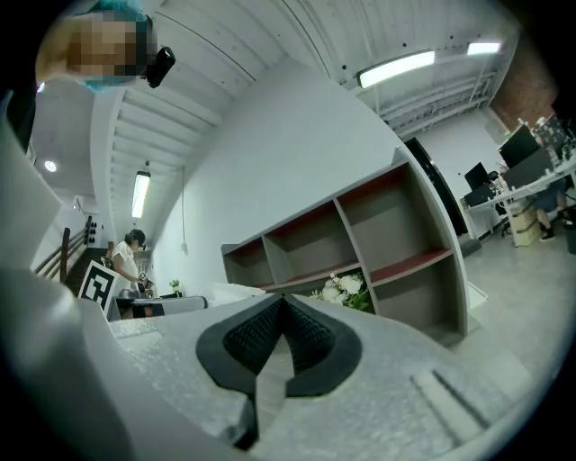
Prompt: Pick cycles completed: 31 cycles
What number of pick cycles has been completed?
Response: 31 cycles

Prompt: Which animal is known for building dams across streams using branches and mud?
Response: The beaver

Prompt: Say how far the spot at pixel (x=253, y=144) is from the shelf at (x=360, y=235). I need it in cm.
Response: 84.0 cm

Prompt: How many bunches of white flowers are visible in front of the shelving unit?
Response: There is one bunch of white flowers.

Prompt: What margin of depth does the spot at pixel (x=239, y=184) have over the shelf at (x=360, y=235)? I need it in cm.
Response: 36.6 cm

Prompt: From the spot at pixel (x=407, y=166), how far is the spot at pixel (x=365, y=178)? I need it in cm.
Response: 13.7 cm

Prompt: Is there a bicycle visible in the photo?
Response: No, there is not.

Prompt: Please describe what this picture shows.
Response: A wide-angle view past a dark gripper shows a bright indoor workspace with a grey shelving unit, white flowers, desks with monitors and people in the background.

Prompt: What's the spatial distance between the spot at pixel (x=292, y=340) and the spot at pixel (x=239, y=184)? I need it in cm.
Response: 89.1 cm

